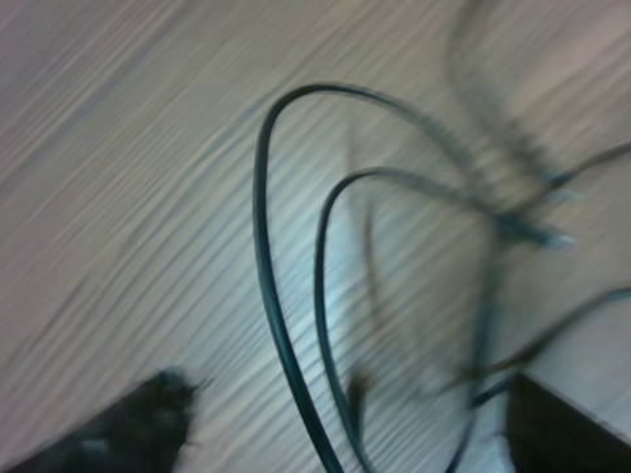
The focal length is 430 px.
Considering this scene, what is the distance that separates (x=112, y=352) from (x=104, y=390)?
0.98 inches

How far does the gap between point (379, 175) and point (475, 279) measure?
8.7 cm

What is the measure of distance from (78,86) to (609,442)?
13.55 inches

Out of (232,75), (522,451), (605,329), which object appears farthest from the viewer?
(232,75)

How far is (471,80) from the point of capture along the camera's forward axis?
26.1cm

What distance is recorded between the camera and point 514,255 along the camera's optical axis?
0.822 feet

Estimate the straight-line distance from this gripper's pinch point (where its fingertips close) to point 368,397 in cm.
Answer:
17.9

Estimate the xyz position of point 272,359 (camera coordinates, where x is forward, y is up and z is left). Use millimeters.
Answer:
(270, -77, 26)

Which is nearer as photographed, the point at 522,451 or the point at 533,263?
the point at 522,451

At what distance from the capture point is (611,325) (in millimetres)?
239

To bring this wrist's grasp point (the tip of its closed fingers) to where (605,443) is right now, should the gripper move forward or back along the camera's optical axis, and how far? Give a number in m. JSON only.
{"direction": "back", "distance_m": 0.033}

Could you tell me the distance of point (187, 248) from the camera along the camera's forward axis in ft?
0.930

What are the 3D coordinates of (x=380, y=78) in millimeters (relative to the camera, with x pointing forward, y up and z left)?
(270, 102, -42)

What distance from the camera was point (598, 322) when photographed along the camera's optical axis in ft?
0.789

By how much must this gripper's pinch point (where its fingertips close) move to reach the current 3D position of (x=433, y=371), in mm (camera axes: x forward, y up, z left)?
(160, -48, -64)

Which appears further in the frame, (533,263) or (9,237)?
(9,237)

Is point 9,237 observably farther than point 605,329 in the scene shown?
Yes

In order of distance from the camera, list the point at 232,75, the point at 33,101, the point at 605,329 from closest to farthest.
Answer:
the point at 605,329 < the point at 232,75 < the point at 33,101

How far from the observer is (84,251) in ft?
0.965

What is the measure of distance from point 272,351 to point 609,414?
206 mm

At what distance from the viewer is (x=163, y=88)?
293mm

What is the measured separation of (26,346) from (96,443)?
27.6 cm

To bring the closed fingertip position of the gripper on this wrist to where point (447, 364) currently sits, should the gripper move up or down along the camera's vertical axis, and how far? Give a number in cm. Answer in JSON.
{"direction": "down", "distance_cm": 4.4}

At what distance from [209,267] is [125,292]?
0.059 m

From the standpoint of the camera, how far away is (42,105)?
306 millimetres

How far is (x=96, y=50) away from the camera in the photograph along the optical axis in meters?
0.302

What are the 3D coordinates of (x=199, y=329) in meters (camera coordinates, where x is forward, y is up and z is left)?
(0.279, -0.059, 0.073)
